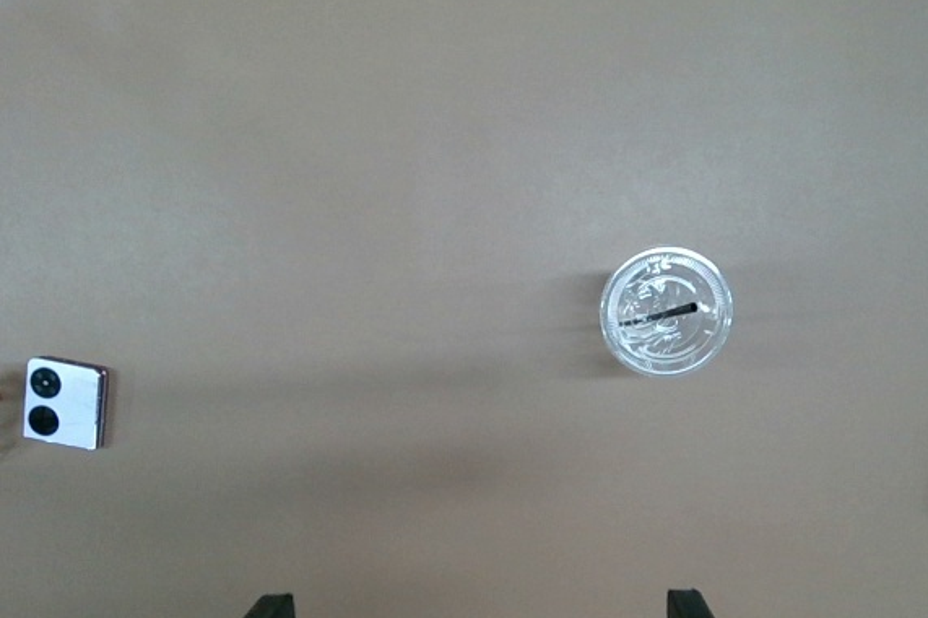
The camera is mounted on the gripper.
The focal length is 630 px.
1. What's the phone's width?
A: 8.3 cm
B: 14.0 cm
A: 8.3 cm
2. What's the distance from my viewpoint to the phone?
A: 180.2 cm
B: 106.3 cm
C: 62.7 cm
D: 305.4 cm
C: 62.7 cm
